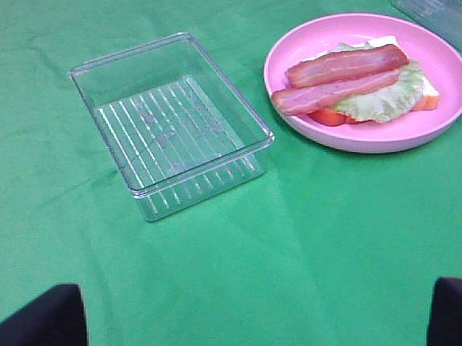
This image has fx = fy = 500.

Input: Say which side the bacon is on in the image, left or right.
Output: right
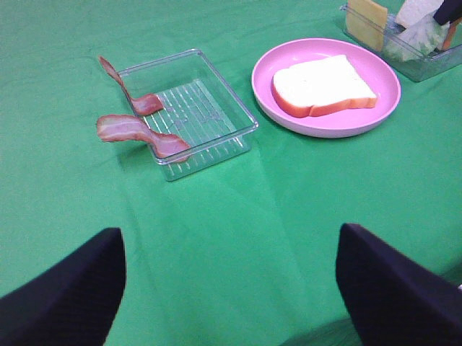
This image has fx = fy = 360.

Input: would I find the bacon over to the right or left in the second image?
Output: left
